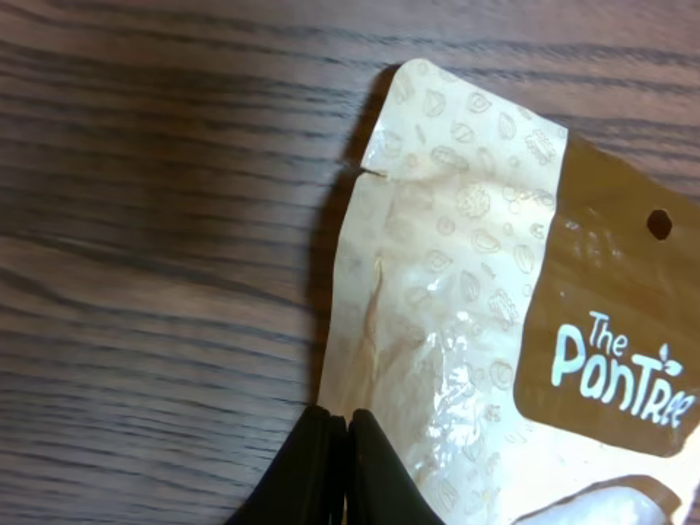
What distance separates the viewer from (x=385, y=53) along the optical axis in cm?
10.9

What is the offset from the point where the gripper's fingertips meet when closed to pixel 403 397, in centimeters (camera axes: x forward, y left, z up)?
(0.0, -1.4, 0.7)

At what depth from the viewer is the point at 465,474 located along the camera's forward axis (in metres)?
0.10

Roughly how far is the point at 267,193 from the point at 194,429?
0.07m

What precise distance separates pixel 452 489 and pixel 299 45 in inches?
4.00

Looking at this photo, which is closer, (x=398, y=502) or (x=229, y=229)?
(x=398, y=502)

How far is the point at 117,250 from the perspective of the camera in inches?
4.28

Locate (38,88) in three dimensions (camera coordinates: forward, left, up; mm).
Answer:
(98, 66, 37)

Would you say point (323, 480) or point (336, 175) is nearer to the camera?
point (323, 480)

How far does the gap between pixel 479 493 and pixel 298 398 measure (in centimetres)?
5.0

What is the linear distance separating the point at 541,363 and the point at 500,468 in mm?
24

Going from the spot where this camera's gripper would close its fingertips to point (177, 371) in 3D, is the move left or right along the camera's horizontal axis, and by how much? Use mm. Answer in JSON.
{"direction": "left", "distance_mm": 41}

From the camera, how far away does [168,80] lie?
0.10 m

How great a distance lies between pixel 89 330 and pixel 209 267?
3.2 centimetres

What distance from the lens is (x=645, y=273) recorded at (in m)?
0.11

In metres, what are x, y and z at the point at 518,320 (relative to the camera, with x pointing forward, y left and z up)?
(0.100, -0.035, -0.012)

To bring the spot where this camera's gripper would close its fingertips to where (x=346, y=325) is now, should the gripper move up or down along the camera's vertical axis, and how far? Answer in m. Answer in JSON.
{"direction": "up", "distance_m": 0.020}

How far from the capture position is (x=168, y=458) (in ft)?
0.41

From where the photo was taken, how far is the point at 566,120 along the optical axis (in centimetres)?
12.1

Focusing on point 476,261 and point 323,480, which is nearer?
point 323,480

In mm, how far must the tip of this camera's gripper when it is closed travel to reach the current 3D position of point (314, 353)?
31

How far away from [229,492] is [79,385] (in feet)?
0.16

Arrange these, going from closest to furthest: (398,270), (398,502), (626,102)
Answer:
(398,502)
(398,270)
(626,102)

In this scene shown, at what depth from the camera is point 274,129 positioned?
0.11m

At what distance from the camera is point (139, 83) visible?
0.10 meters

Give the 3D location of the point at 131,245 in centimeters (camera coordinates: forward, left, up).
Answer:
(10.9, 5.1, 0.4)

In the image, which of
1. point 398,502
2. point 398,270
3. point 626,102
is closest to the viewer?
point 398,502
